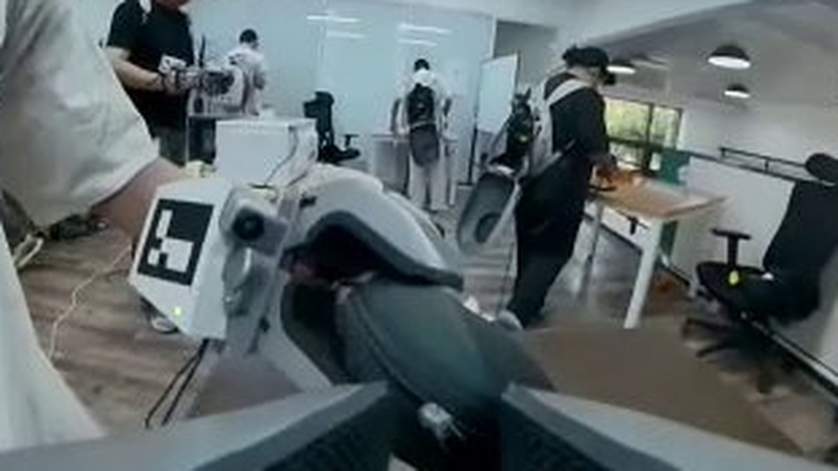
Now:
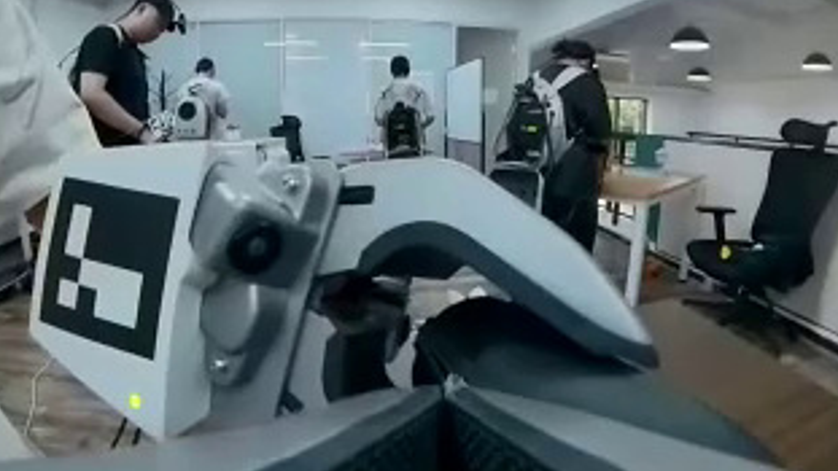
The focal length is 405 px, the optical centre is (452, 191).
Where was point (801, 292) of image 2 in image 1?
[804, 326]
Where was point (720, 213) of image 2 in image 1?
[735, 238]
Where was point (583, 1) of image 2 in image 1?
[625, 8]
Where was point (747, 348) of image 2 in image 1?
[730, 379]
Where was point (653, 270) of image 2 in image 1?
[662, 284]
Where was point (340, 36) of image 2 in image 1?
[382, 17]
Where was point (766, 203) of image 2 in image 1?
[781, 234]
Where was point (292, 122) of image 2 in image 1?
[325, 98]
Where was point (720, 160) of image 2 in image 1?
[742, 184]
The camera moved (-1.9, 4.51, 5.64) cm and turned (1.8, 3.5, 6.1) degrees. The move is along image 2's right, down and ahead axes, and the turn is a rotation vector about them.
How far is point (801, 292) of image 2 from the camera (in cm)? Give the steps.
In image 1: (804, 326)
Lens distortion: too large to triangulate
Estimated depth ≈ 179.1 cm
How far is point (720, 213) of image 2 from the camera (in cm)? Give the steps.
In image 1: (735, 238)
Lens distortion: too large to triangulate
Estimated depth ≈ 202.9 cm
